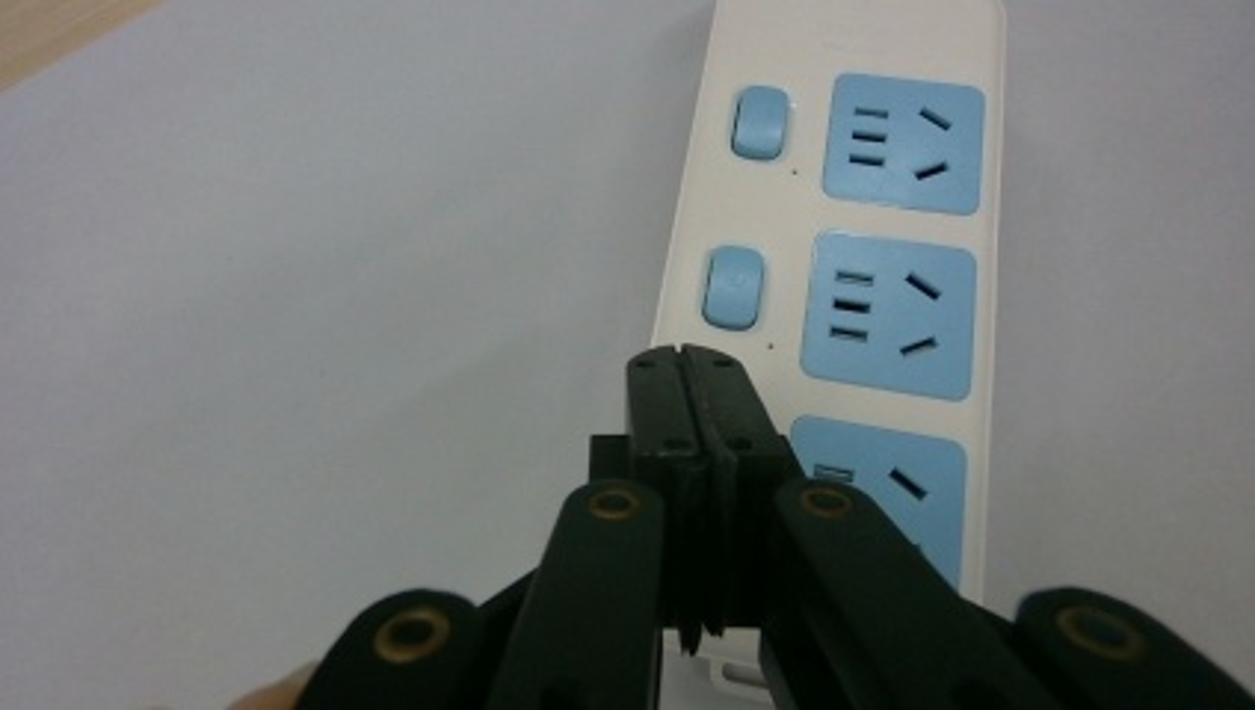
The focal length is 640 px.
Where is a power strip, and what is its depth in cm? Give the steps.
Position in the image: (830, 282)
Edge pixels: (665, 288), (994, 300)
Span in the image = √((994 - 665)² + (300 - 288)²) = 329 px
True span ≈ 6.9 cm
Depth = focal length · true span / span in the image = 640 · 6.9 / 329 = 13.4 cm
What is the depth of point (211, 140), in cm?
20.1
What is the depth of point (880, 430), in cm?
12.8
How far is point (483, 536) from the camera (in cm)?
15.8
